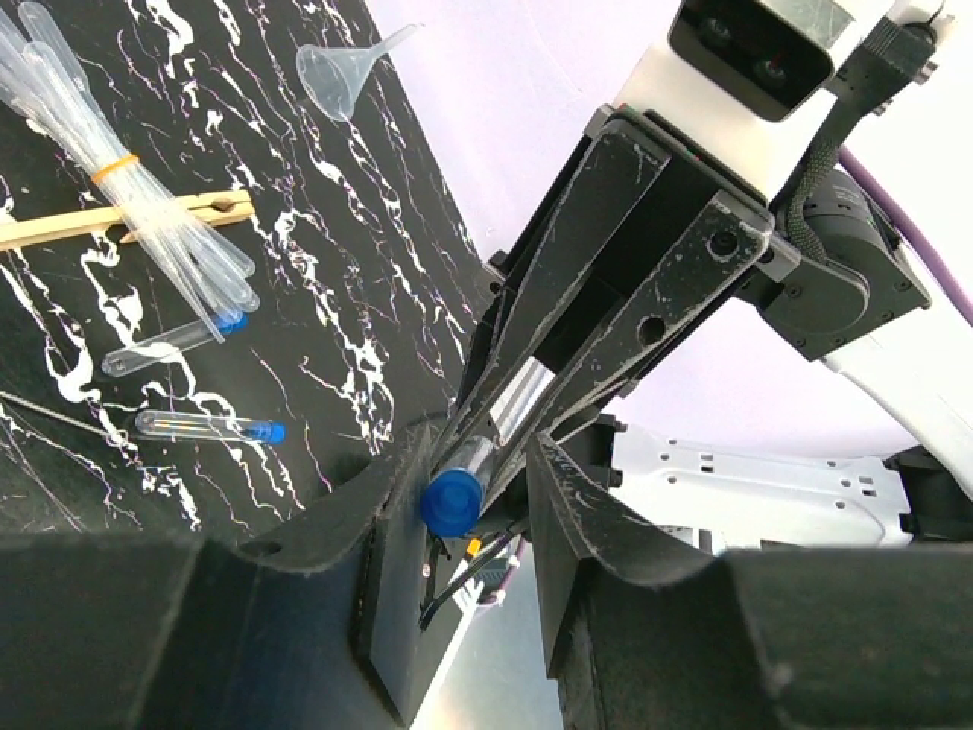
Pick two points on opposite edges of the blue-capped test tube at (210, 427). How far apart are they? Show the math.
Real span ≈ 8.4 cm
Edge pixels: (135, 422), (284, 432)
Apparent span = √((284 − 135)² + (432 − 422)²) = 149 px
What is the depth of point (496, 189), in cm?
69.1
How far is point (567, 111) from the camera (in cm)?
62.4
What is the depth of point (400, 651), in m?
0.114
